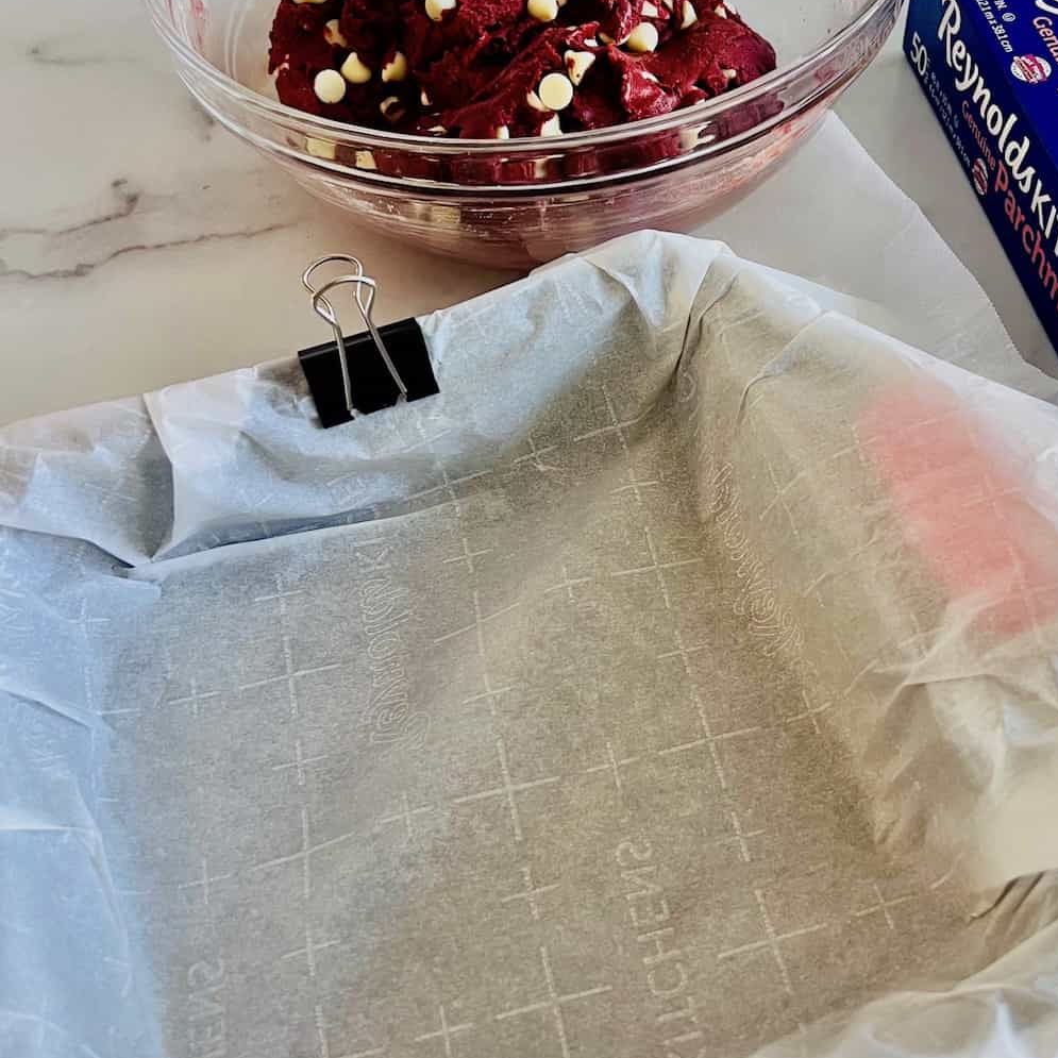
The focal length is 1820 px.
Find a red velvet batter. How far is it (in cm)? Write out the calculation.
Pixel: (509, 42)
Opposite edges: (271, 42), (761, 38)
Span in pixels = √((761 − 271)² + (42 − 38)²) = 490 px
Real span ≈ 13.1 cm
Distance = focal length × real span ÷ span in pixels = 1820 × 13.1 ÷ 490 = 48.7 cm
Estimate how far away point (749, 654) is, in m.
0.455
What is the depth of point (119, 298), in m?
0.530
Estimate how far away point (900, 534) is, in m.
0.430
